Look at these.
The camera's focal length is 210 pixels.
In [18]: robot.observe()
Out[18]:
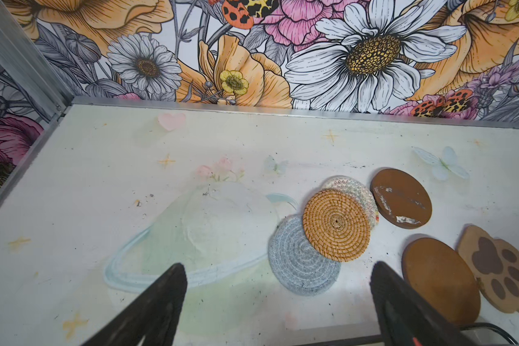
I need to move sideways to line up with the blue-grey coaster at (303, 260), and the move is 0.037 m right.
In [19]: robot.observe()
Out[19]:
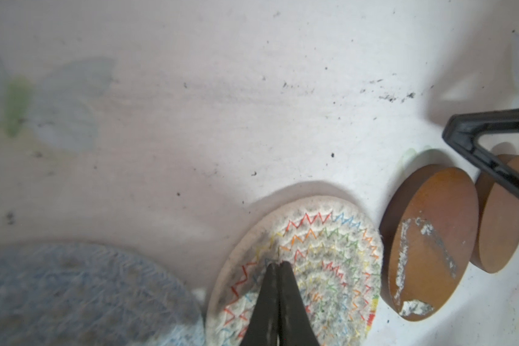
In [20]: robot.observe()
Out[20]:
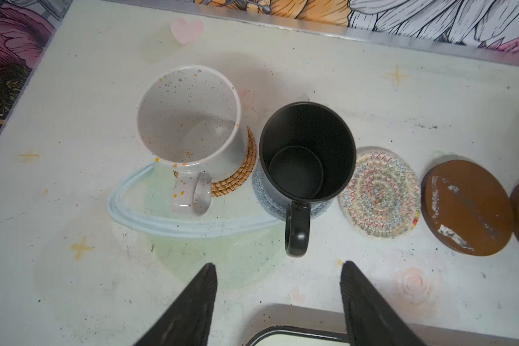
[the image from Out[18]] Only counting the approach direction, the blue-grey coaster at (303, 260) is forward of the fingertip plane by 0.145 m.
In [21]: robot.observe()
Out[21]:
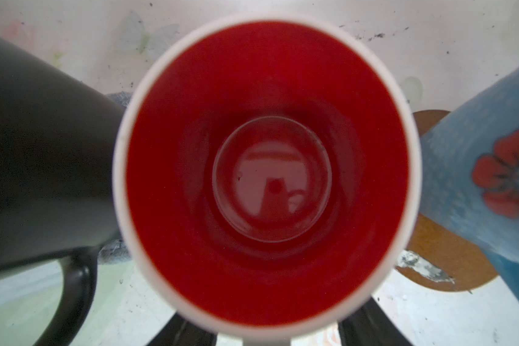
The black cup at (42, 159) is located 0.092 m from the end effector's fingertips.
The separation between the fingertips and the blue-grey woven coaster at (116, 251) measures 0.110 m.
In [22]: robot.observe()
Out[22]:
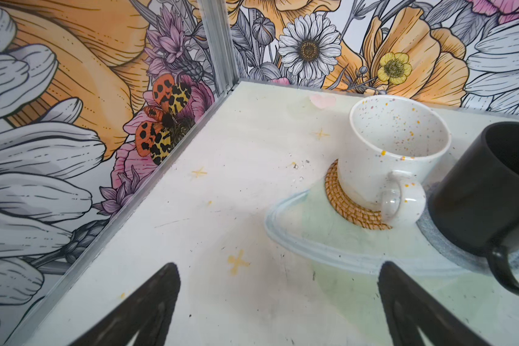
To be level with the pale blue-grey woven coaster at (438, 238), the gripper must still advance 0.097 m.
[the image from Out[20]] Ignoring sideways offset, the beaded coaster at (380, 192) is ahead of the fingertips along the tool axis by 0.150 m.
